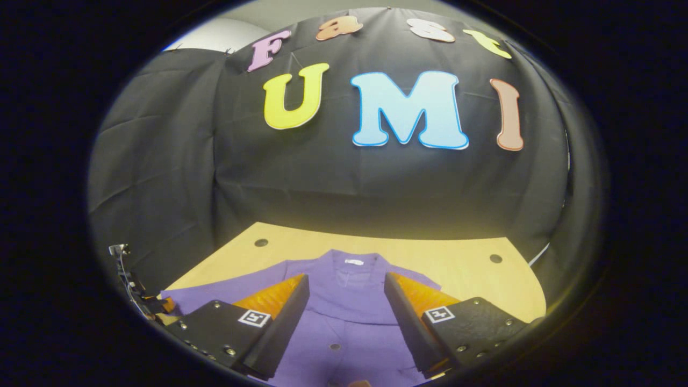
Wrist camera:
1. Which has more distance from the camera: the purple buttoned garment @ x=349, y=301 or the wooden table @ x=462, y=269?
The wooden table is the more distant one.
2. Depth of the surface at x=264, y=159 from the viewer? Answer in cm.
About 63.6 cm from the camera.
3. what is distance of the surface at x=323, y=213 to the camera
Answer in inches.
The depth is 24.6 in.
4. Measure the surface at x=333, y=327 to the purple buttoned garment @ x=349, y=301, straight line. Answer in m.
0.093 m
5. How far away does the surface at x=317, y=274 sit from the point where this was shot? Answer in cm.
About 41.1 cm.
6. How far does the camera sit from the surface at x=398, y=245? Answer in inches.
It's about 21.5 in away.
